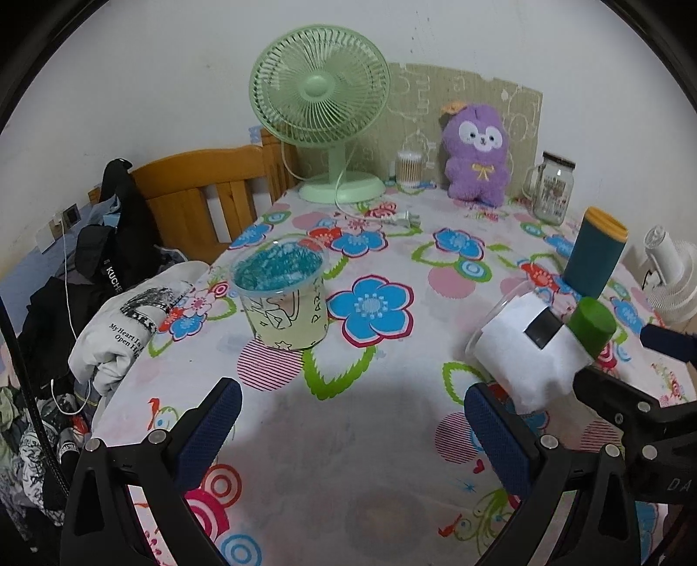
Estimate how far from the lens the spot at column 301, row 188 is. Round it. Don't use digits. Fifty centimetres
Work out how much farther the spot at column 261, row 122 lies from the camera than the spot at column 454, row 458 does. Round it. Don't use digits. Twenty centimetres
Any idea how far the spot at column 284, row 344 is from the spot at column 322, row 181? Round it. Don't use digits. Forty centimetres
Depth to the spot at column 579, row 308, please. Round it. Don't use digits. Eighteen centimetres
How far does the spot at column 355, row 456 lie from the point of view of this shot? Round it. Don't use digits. Fifteen centimetres
